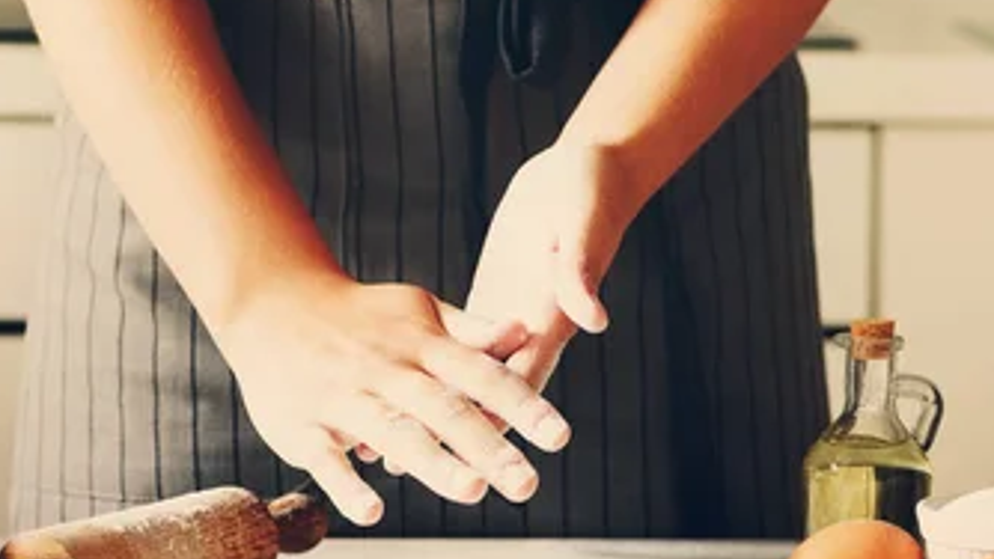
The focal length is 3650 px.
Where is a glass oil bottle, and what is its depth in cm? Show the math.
Location: (873, 438)
Edge pixels: (861, 515), (894, 322)
Size in the image = √((894 − 861)² + (515 − 322)²) = 196 px
Real size ≈ 8.5 cm
Depth = focal length × real size / size in the image = 3650 × 8.5 / 196 = 158.3 cm
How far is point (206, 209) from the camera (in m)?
1.56
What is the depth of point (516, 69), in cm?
172.0
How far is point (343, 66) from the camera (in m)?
1.73
